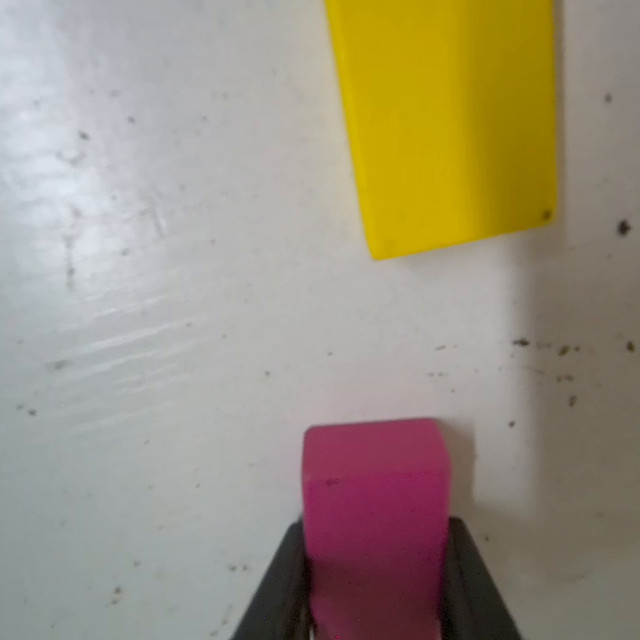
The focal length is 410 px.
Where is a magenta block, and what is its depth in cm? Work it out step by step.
Position in the image: (373, 467)
Endpoints: (307, 554), (443, 554)
Size in pixels = 443 − 307 = 136 px
Real size ≈ 2.7 cm
Distance from the camera = focal length × real size / size in pixels = 410 × 2.7 / 136 = 8.1 cm
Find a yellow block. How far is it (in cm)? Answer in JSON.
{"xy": [442, 23], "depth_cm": 5.8}
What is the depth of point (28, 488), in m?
0.09
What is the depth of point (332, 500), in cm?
7.9
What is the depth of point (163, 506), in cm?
9.3
